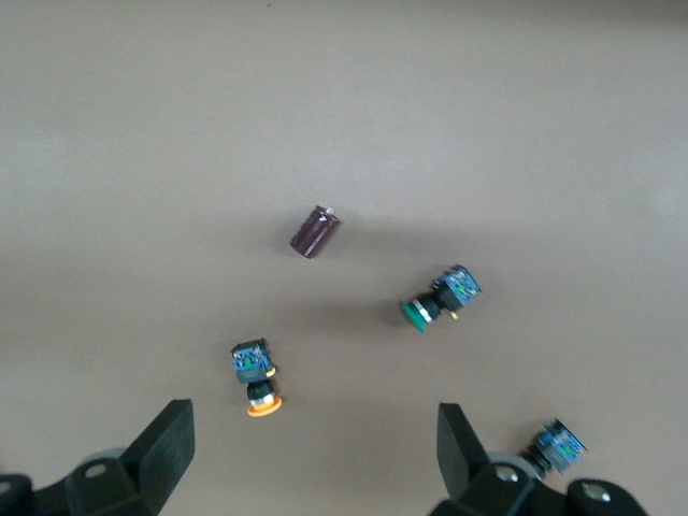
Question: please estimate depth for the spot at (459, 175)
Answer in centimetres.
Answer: In this image, the depth of the spot at (459, 175) is roughly 43.7 centimeters.

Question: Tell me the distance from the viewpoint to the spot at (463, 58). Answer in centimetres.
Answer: Relative to the camera, the spot at (463, 58) sits at a depth of 41.9 centimeters.

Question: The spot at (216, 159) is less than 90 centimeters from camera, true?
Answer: Yes

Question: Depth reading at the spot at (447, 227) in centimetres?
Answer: The spot at (447, 227) appears at a camera distance of 44.7 centimeters.

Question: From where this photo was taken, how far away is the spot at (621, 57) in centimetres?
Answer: The spot at (621, 57) is at a depth of 41.4 centimeters.

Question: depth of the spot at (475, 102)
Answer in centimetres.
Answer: The spot at (475, 102) is at a depth of 42.5 centimeters.

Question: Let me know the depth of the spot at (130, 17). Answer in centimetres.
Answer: The spot at (130, 17) lies at roughly 42.5 centimeters from the camera.

